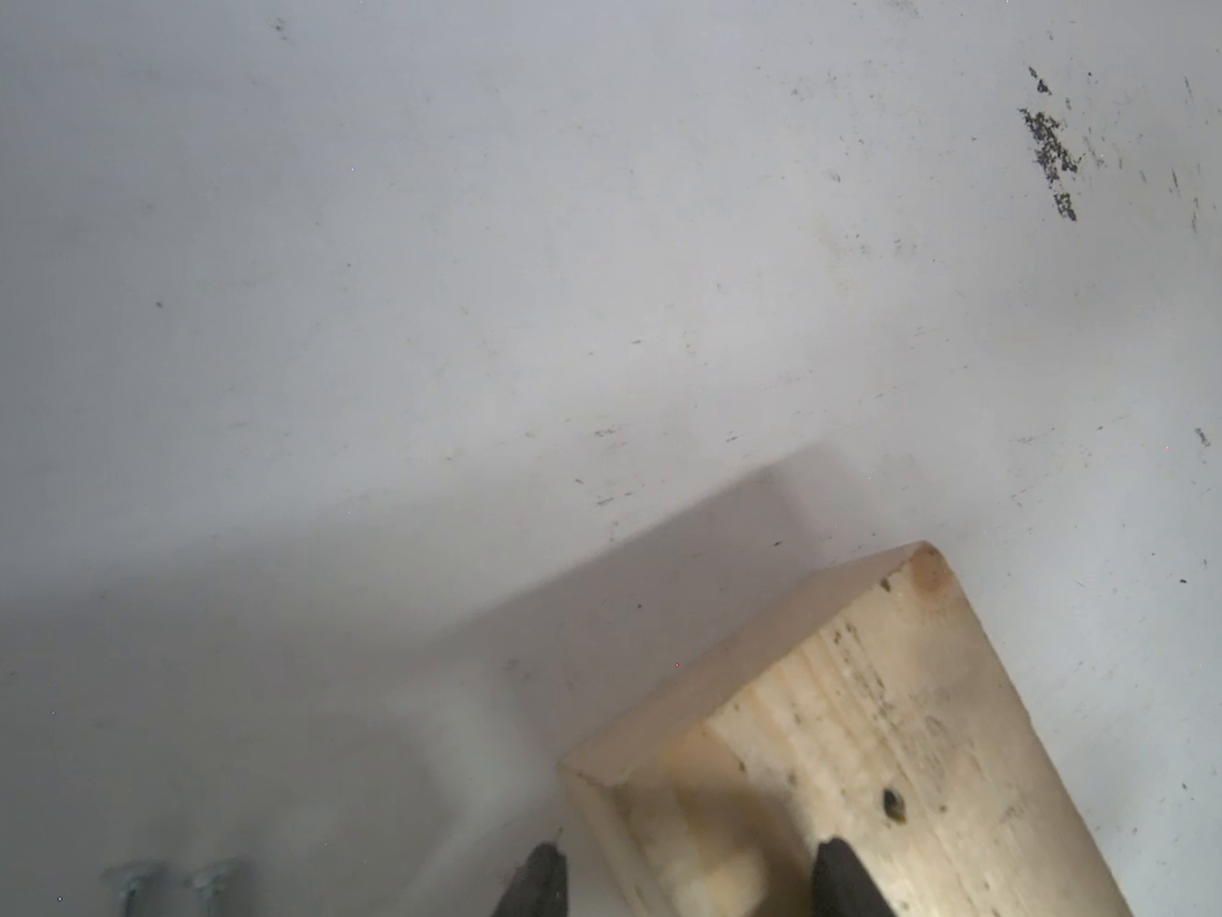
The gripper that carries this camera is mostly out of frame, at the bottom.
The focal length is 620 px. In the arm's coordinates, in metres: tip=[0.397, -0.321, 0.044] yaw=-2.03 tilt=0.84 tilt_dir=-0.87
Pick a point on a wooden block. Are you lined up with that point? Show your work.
Wooden block: at (854, 699)
Where the gripper would land, going straight down: (683, 869)
Offset right in the image ≈ 0.031 m
Offset up in the image ≈ 0.024 m
Image right, in the arm's axes = (cos(yaw), sin(yaw)) = (cos(-2.03), sin(-2.03)) = (-0.443, -0.896)
Image up, in the arm's axes = (-sin(yaw), cos(yaw)) = (0.896, -0.443)
Move = offset right × image right + offset up × image up = 0.031 × (-0.443, -0.896) + 0.024 × (0.896, -0.443) = (0.008, -0.038) m
Target = tip + move = (0.397, -0.321) + (0.008, -0.038) = (0.405, -0.359) m
Length of the move = √(0.008² + (-0.038)²) = 0.039 m
Lined up (within 0.02 m)? 0.039 ≥ 0.02, so no
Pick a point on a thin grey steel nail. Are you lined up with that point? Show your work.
Thin grey steel nail: at (137, 873)
Where the gripper would land, going straight down: (683, 869)
Offset right in the image ≈ -0.077 m
Offset up in the image ≈ 0.000 m
Image right, in the arm's axes = (cos(yaw), sin(yaw)) = (cos(-2.03), sin(-2.03)) = (-0.443, -0.896)
Image up, in the arm's axes = (-sin(yaw), cos(yaw)) = (0.896, -0.443)
Move = offset right × image right + offset up × image up = -0.077 × (-0.443, -0.896) + 0.000 × (0.896, -0.443) = (0.034, 0.069) m
Target = tip + move = (0.397, -0.321) + (0.034, 0.069) = (0.431, -0.252) m
Length of the move = √(0.034² + 0.069²) = 0.077 m
Lined up (within 0.02 m)? 0.077 ≥ 0.02, so no
